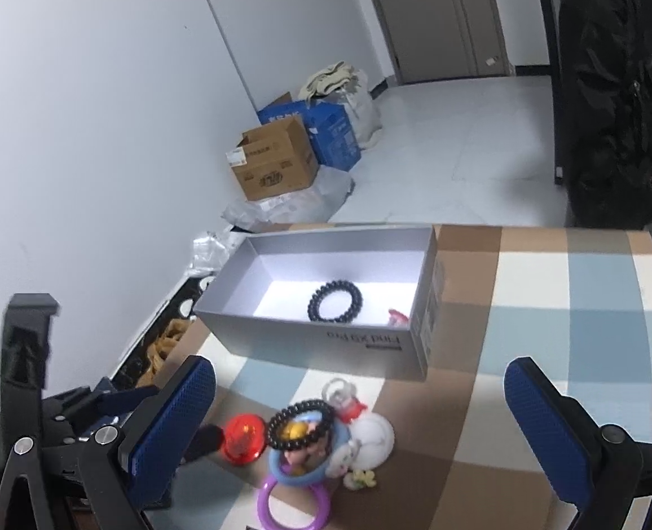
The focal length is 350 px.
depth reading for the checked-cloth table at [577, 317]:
20 centimetres.
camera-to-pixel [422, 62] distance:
212 centimetres.
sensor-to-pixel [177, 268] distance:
111 centimetres.
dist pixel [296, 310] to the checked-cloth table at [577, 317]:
24 centimetres.
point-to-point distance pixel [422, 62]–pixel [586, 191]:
223 centimetres.
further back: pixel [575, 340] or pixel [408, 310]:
Pixel [408, 310].
